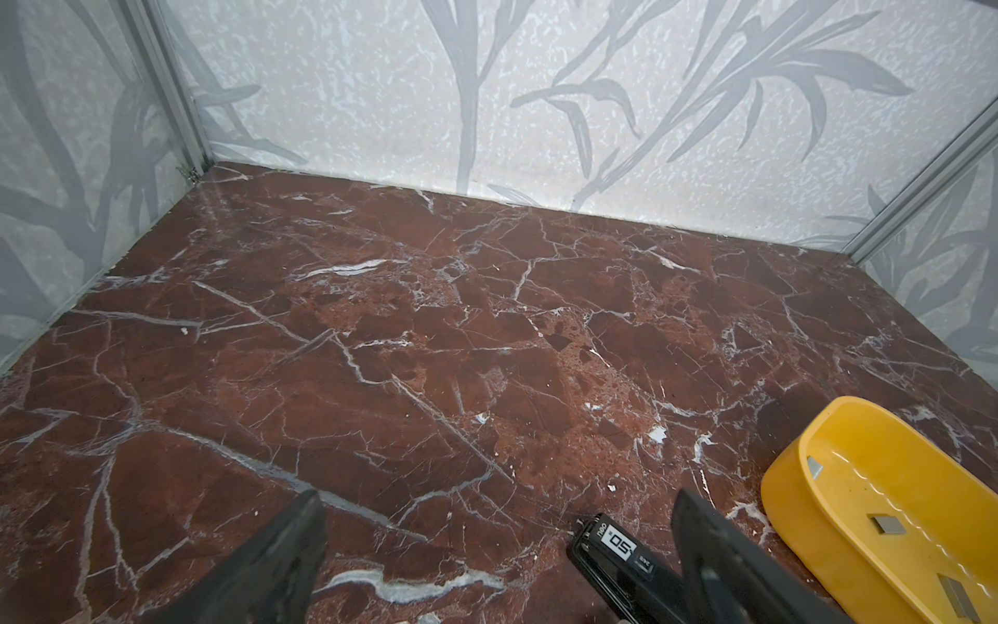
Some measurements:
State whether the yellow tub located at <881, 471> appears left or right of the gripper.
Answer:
Right
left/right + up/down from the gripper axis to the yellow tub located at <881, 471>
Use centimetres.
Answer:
Right: 36.8 cm / down: 18.9 cm
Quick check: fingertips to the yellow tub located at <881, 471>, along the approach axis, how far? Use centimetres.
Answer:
16.7 cm
